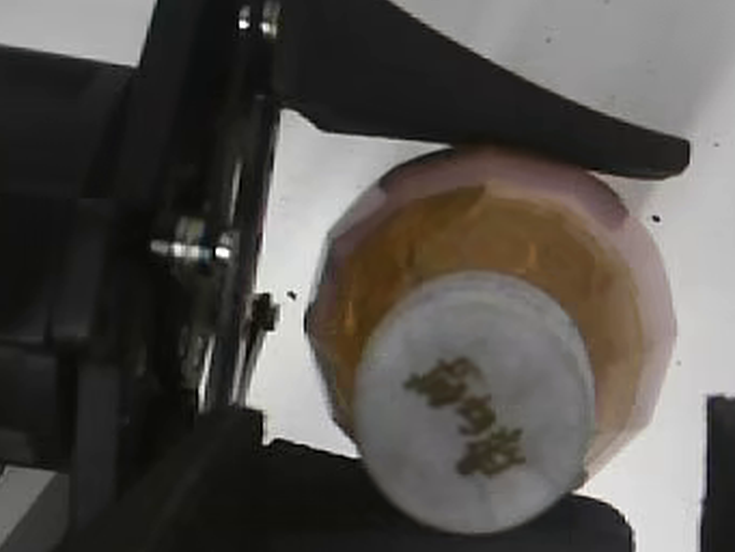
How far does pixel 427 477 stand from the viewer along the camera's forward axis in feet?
0.402

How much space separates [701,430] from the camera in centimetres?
33.4

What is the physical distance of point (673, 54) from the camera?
321 millimetres

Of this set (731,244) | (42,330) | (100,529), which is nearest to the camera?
(100,529)

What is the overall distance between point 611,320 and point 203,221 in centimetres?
6.2

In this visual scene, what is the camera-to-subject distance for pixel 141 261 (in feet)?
0.494

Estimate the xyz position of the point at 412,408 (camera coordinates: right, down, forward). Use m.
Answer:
(0.005, 0.015, 0.123)

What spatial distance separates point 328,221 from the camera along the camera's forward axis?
34.6cm

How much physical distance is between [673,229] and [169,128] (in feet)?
0.699

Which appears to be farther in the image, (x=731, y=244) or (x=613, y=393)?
(x=731, y=244)

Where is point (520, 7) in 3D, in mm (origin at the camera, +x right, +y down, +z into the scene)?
(48, -84, 327)

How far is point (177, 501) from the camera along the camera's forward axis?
0.096m

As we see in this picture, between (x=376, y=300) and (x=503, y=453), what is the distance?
41 mm

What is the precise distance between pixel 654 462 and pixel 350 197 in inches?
5.17

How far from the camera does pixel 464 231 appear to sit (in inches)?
6.17

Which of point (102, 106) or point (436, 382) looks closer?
point (436, 382)

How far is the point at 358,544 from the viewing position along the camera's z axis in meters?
0.162

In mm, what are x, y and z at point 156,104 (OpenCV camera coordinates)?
(-30, -24, 156)

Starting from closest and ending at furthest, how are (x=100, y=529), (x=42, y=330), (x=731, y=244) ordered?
1. (x=100, y=529)
2. (x=42, y=330)
3. (x=731, y=244)

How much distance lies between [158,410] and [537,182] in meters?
0.070

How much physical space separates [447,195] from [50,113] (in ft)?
0.187

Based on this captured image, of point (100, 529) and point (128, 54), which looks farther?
point (128, 54)

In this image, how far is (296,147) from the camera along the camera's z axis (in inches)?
13.54
